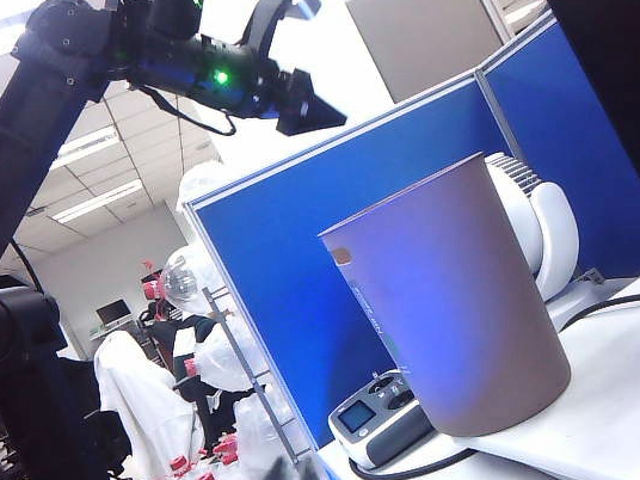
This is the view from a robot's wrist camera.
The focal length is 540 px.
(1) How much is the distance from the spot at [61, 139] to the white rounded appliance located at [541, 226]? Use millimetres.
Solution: 609
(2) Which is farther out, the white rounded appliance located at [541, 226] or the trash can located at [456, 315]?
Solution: white rounded appliance
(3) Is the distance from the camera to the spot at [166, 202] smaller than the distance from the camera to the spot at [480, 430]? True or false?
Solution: false
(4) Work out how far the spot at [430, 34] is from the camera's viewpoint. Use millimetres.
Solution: 2288
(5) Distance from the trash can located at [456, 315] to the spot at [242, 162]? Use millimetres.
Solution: 1932
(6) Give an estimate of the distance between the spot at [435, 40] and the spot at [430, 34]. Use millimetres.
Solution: 31
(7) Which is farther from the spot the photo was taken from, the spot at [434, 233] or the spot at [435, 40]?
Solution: spot at [435, 40]
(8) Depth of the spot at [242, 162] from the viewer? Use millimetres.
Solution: 2347
